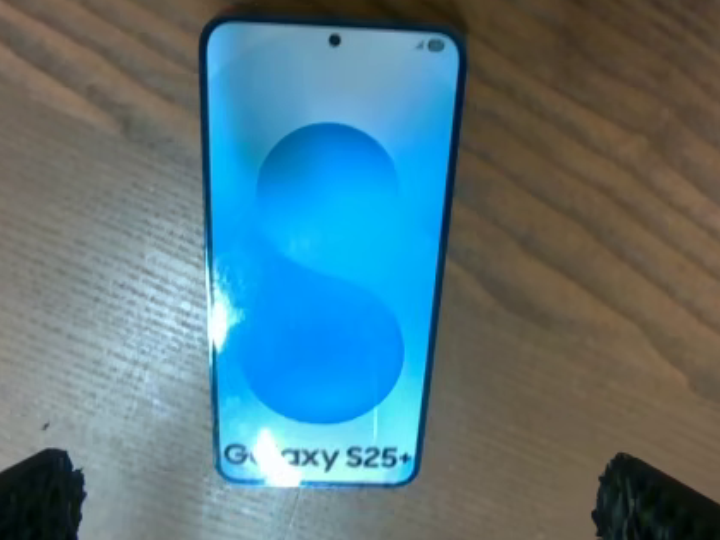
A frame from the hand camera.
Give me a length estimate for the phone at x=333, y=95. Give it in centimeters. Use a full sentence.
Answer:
The physical length of the phone at x=333, y=95 comes to roughly 15.5 centimeters.
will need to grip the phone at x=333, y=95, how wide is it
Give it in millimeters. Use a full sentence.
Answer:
The real-world width of the phone at x=333, y=95 is close to 74 millimeters.
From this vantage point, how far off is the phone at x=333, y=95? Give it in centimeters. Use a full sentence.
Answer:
Relative to the camera, the phone at x=333, y=95 sits at a depth of 15.9 centimeters.
